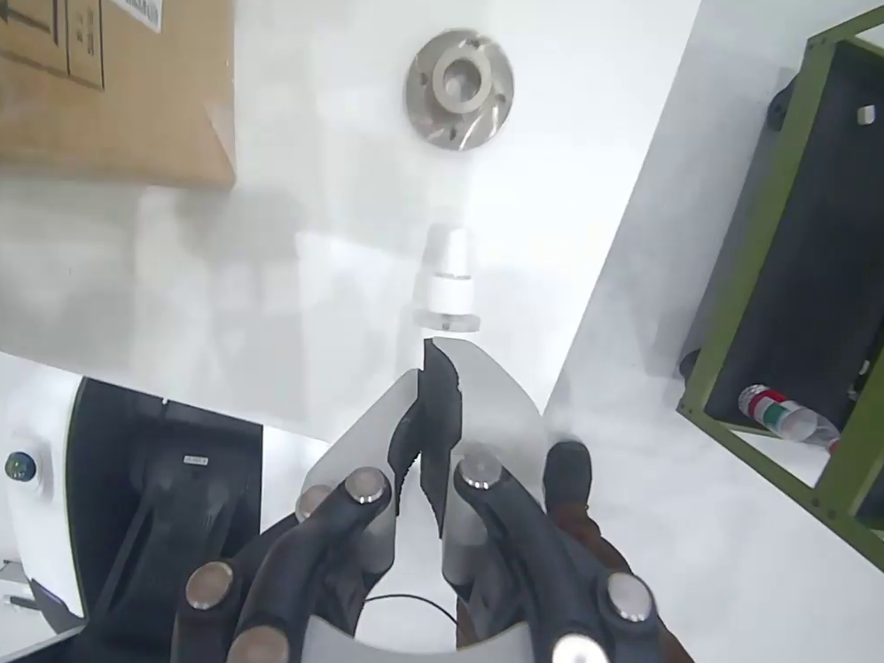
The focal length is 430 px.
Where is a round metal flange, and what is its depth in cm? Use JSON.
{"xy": [457, 84], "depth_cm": 21.1}
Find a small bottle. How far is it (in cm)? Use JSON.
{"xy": [793, 422], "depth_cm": 68.2}
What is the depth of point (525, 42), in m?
0.215
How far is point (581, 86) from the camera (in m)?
0.220
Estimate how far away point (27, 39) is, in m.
0.101
